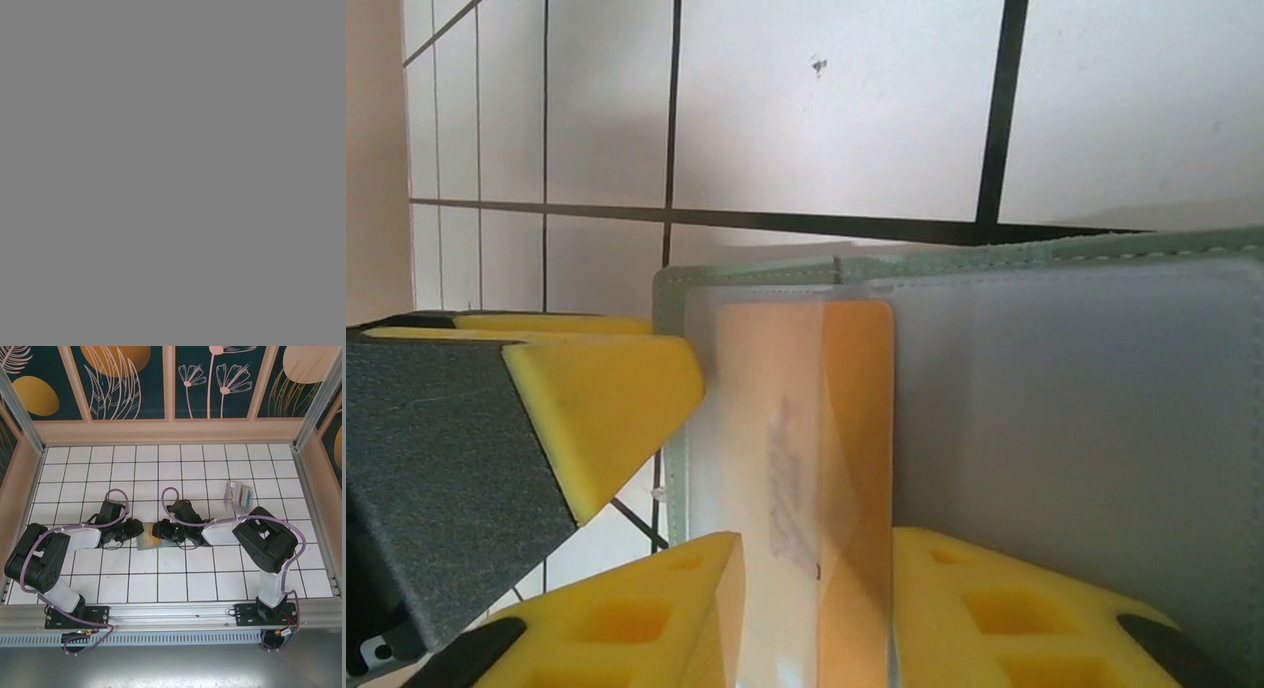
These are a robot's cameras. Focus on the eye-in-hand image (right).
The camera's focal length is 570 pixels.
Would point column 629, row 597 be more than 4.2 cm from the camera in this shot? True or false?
true
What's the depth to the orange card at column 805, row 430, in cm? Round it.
about 10 cm
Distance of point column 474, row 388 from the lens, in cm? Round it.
about 10 cm
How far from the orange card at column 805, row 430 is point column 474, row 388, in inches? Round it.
about 2 in
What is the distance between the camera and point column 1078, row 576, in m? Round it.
about 0.08 m
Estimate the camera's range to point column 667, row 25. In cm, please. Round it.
about 15 cm
